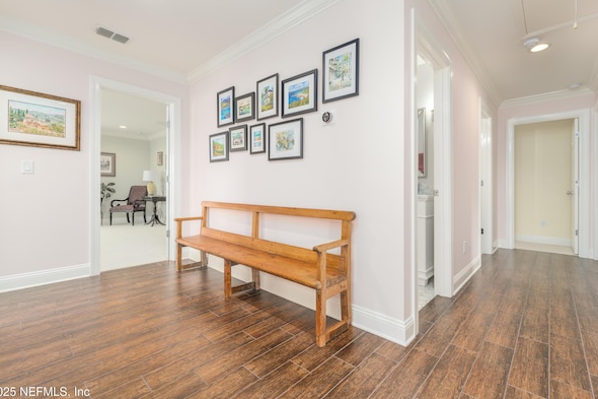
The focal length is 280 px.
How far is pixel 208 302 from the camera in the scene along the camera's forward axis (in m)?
2.42

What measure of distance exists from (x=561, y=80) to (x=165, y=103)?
532cm

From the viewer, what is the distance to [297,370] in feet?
5.00

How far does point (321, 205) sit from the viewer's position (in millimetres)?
2213

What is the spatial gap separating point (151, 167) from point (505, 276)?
8.97 metres

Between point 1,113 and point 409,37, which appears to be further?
point 1,113

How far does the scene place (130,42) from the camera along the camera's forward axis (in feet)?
9.68

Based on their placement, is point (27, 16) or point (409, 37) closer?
point (409, 37)

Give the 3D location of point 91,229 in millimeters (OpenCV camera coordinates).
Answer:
(-2259, 330, 3102)

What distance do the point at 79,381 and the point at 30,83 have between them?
2848mm

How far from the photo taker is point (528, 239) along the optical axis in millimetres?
5254

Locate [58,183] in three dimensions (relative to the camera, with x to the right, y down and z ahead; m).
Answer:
(-2.48, -0.17, 2.93)

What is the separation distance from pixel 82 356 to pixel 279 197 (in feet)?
5.50

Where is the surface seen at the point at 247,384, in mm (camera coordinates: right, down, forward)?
(-254, 919, 1418)

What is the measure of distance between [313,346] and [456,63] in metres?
2.82

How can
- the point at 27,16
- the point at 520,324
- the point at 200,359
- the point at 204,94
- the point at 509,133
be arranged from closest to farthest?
the point at 200,359, the point at 520,324, the point at 27,16, the point at 204,94, the point at 509,133

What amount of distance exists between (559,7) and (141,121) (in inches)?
290

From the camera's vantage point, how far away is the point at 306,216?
224 centimetres

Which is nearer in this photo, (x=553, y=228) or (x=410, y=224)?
(x=410, y=224)

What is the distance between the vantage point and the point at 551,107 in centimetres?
426

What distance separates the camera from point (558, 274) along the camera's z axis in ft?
10.4

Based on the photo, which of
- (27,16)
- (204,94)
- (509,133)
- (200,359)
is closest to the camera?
(200,359)

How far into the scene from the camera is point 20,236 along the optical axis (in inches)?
108
